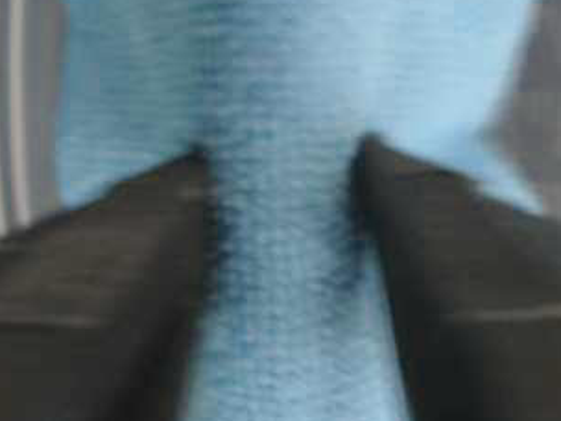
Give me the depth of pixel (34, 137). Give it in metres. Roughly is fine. 0.30 metres
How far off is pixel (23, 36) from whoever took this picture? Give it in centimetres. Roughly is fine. 30 centimetres
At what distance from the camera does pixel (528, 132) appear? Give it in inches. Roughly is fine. 12 inches
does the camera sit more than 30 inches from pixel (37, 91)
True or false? false
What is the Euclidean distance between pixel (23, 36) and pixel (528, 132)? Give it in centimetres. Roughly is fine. 13 centimetres
